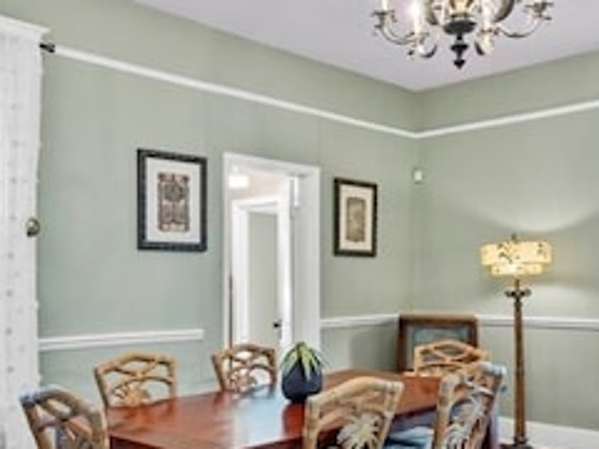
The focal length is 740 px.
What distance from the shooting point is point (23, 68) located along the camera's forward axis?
3.66 m

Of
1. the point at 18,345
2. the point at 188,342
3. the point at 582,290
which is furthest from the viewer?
the point at 582,290

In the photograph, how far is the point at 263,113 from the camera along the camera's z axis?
5.09 metres

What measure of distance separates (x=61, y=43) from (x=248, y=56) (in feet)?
4.65

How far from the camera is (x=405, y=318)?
5987mm

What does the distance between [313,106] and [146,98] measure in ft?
4.96

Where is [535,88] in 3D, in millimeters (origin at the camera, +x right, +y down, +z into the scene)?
(1753, -1000, 5651)

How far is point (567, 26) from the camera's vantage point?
4.81 m

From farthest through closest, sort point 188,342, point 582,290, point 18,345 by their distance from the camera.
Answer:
point 582,290, point 188,342, point 18,345

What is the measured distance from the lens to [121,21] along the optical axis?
4258mm

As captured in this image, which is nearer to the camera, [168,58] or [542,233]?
[168,58]

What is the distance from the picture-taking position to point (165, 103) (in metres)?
4.45

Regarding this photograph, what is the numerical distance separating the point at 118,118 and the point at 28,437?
1.81 metres

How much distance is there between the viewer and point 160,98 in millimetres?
4425

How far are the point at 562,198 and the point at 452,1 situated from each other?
3.23m

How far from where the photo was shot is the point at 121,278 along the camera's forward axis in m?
4.14

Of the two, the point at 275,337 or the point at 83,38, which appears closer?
the point at 83,38

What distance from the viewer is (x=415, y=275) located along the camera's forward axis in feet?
20.5

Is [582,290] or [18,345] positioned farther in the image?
[582,290]

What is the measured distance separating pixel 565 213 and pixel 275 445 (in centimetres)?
381

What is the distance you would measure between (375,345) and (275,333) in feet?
2.68

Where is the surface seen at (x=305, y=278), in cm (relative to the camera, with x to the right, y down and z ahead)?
(4, 41, 540)

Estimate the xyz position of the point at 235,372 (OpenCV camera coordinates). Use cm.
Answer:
(-34, 80, 387)
